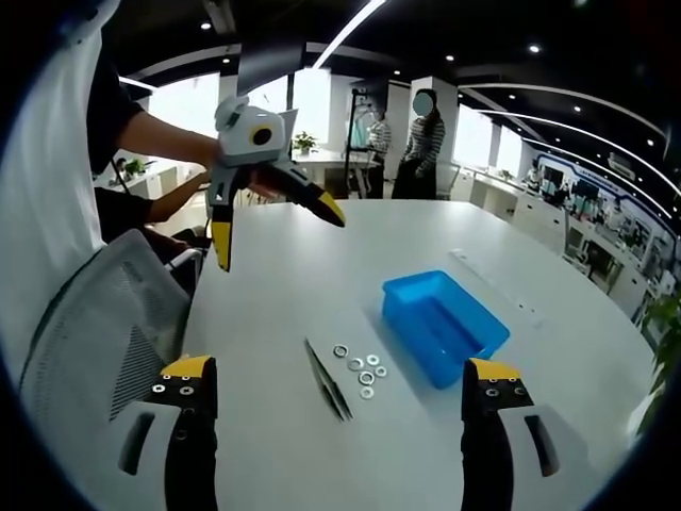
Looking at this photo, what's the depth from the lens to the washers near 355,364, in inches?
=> 10.0 inches
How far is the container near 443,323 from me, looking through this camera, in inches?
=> 12.4 inches
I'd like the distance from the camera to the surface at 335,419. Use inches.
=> 7.4 inches
